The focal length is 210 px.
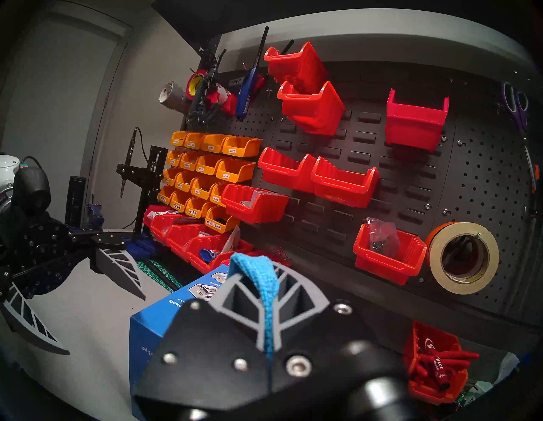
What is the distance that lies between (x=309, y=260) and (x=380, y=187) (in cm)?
24.7

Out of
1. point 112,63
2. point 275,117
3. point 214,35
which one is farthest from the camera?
point 112,63

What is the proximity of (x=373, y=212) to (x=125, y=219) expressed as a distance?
162.4cm

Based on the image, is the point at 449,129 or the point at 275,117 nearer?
the point at 449,129

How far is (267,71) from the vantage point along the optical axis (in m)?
0.63

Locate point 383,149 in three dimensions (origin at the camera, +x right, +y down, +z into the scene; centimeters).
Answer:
(26.7, -13.9, 45.4)

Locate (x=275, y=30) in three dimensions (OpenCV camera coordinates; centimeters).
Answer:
(3.3, -75.9, 77.7)

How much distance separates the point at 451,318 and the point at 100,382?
652 millimetres

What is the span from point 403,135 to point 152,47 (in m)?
1.91

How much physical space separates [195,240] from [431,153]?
59.2 centimetres

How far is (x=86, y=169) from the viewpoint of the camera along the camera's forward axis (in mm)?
1774

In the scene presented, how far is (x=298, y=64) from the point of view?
1.381 ft

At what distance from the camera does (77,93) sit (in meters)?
1.46

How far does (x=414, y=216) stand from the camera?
1.357ft

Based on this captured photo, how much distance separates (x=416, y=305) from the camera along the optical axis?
15.69 inches

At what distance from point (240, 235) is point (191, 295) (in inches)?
15.02

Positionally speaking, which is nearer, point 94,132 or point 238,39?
point 238,39

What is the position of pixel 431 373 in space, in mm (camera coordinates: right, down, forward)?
(261, 261, 248)

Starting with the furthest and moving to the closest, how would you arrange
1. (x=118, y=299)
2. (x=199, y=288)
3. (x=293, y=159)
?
1. (x=293, y=159)
2. (x=118, y=299)
3. (x=199, y=288)

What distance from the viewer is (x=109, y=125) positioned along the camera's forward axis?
1.71 meters

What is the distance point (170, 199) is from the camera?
75.3 cm

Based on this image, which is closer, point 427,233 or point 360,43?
point 427,233

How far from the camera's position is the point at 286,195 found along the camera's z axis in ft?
1.92
